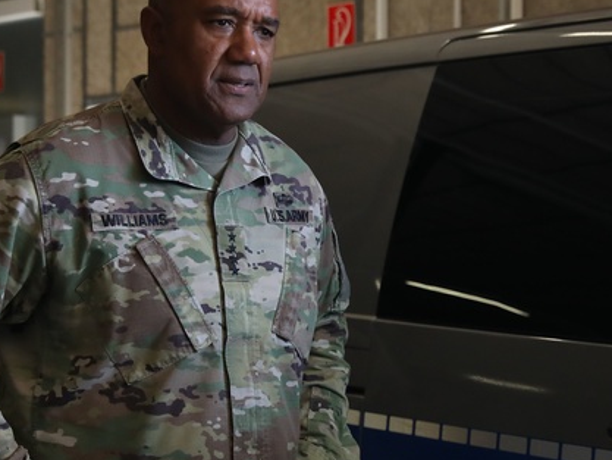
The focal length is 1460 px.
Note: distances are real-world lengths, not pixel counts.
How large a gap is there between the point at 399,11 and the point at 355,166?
3.39 metres

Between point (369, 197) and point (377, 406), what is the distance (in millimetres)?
420

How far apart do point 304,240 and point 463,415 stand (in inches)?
16.3

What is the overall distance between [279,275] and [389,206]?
0.55m

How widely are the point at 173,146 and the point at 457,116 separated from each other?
0.65 m

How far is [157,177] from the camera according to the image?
7.27 feet

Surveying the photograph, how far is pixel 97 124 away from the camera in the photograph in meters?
2.25

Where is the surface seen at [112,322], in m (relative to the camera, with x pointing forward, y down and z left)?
(2.14, 0.13, 0.28)

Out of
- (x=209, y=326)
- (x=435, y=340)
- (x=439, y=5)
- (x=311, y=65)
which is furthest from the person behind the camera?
(x=439, y=5)

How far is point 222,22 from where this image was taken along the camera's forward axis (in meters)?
2.25

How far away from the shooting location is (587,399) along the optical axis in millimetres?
2245

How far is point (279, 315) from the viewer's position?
2.26 metres

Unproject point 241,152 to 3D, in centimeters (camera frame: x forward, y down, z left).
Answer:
(232, -12, 10)

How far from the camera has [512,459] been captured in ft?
7.69

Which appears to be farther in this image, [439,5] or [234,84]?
[439,5]

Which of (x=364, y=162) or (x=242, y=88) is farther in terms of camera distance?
(x=364, y=162)

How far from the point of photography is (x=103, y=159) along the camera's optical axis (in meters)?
2.20

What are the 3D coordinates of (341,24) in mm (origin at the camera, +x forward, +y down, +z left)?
(6419, -898, -155)

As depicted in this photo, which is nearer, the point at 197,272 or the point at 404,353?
the point at 197,272

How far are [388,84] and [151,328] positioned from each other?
0.93m

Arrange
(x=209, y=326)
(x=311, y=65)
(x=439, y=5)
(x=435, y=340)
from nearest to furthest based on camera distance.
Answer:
(x=209, y=326) < (x=435, y=340) < (x=311, y=65) < (x=439, y=5)

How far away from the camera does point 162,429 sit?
213cm

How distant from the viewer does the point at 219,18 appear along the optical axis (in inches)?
88.5
